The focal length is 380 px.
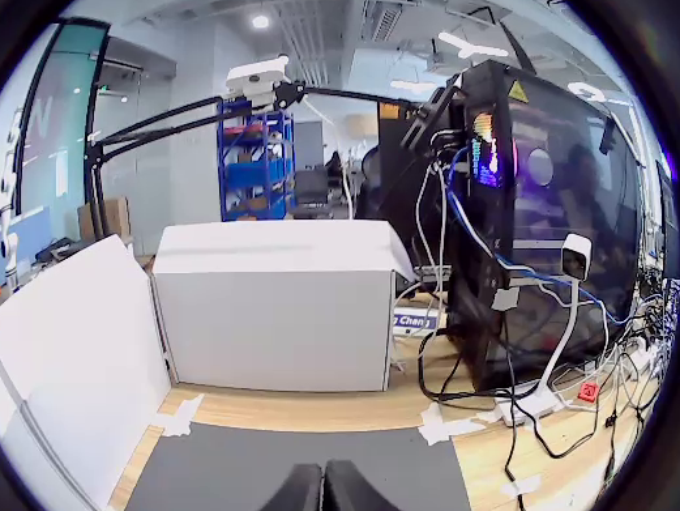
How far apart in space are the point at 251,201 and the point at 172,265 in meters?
4.29

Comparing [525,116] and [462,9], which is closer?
[525,116]

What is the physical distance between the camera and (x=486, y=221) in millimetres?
481

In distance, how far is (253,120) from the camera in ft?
14.13

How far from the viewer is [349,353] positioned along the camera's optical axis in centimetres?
51.0

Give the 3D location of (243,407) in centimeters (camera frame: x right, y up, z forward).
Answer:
(-13.9, -22.3, 49.0)

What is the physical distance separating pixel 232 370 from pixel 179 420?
12.7cm

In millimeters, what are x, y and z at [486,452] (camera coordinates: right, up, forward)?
(193, -247, 357)

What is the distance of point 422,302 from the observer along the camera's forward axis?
0.84m

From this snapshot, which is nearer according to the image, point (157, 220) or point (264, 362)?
point (264, 362)

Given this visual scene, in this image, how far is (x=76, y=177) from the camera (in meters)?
2.15

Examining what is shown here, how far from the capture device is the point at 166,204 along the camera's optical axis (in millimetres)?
4338

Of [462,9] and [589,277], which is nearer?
[589,277]

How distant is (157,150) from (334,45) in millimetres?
3136

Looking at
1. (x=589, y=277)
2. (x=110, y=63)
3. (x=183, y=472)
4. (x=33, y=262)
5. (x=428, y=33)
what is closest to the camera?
(x=183, y=472)

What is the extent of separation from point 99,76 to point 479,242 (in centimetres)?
332.8

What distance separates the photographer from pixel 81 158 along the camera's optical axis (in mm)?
2185

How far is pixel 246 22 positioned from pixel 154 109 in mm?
1783

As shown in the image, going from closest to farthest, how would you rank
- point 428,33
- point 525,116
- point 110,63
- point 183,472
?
point 183,472, point 525,116, point 110,63, point 428,33

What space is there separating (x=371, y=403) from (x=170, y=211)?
4.61 meters

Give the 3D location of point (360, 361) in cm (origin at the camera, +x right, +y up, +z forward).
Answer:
(3.1, -15.0, 51.5)

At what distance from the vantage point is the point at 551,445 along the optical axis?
324mm

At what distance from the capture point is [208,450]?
38.5 cm
